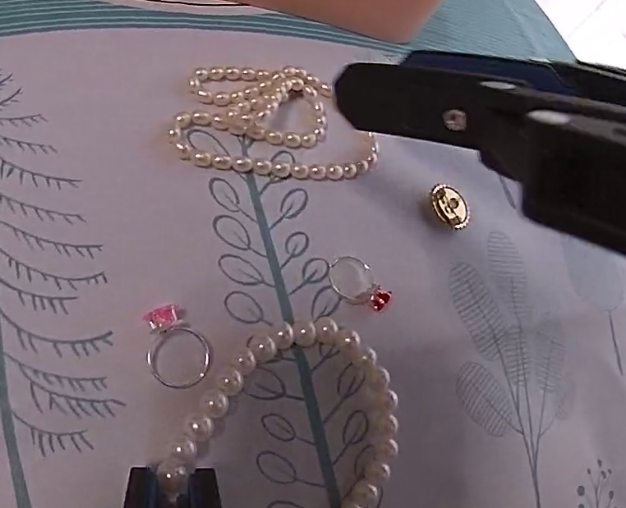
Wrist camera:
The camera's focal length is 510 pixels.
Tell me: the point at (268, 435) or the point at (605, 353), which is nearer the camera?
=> The point at (268, 435)
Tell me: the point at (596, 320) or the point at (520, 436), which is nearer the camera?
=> The point at (520, 436)
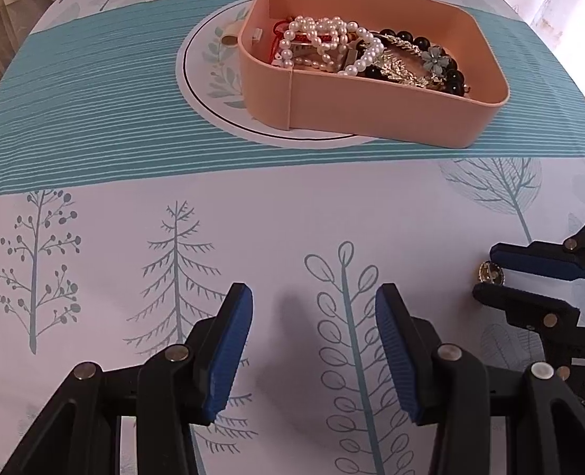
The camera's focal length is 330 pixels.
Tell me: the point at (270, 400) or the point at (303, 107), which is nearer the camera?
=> The point at (270, 400)
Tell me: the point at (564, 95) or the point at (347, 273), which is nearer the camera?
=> The point at (347, 273)
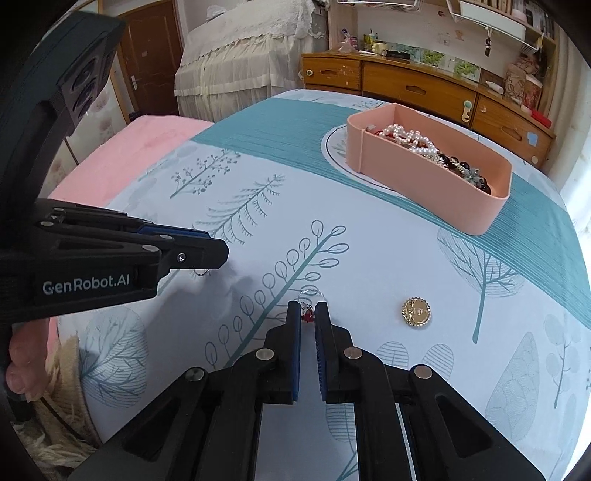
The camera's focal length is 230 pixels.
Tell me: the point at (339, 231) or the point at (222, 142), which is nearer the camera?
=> The point at (339, 231)
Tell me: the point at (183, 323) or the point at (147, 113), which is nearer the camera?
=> The point at (183, 323)
